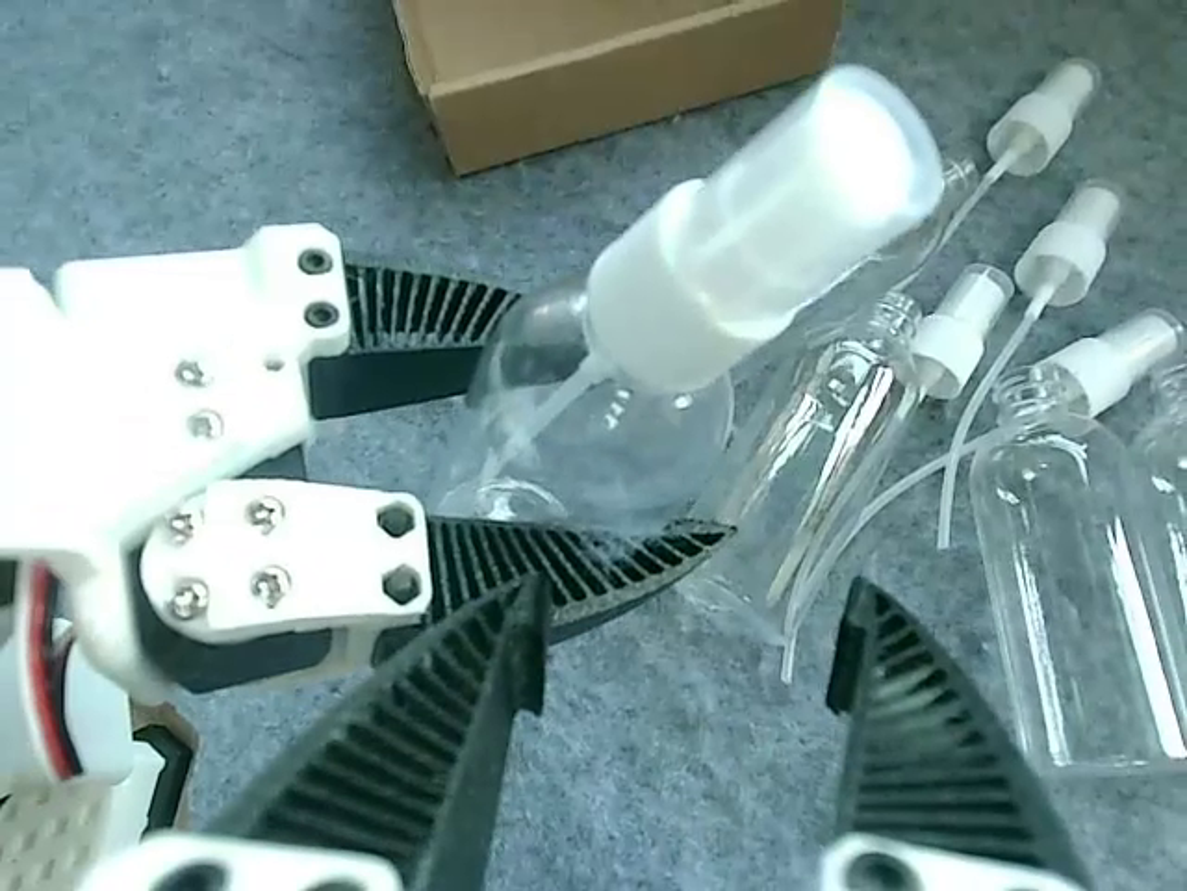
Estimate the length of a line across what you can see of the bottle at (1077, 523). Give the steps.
True size: about 11.9 cm
Opposite edges: (1073, 346), (1083, 770)
Apparent size = sqrt((1083 - 1073)^2 + (770 - 346)^2) = 424 px
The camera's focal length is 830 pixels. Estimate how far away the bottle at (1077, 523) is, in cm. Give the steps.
Distance = focal length * true size / apparent size = 830 * 11.9 / 424 = 23.3 cm
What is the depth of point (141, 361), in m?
0.116
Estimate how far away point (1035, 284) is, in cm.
27.1
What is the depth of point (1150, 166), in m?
0.290
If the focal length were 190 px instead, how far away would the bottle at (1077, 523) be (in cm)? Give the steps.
Distance = focal length * true size / apparent size = 190 * 11.9 / 424 = 5.3 cm
